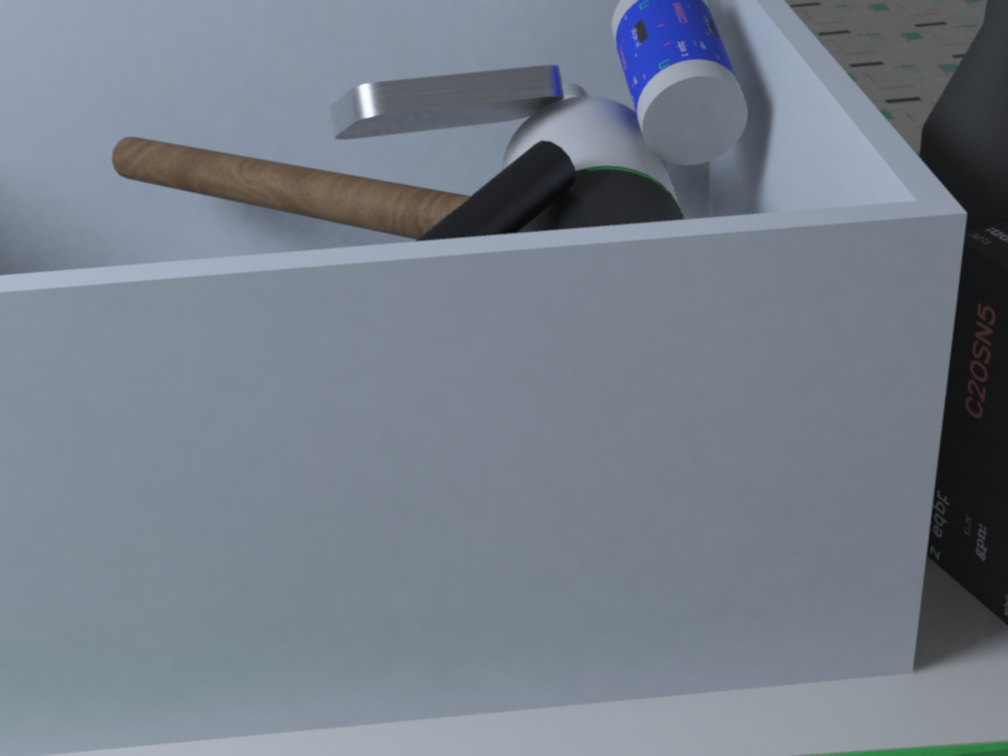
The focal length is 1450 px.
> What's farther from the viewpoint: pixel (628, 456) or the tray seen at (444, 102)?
the tray seen at (444, 102)
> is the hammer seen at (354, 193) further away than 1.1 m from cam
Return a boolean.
false
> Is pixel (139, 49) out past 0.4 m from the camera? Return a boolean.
true
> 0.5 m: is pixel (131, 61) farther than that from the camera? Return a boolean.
true
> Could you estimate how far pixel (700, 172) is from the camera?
0.928 m
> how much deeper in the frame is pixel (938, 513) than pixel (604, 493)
0.112 m
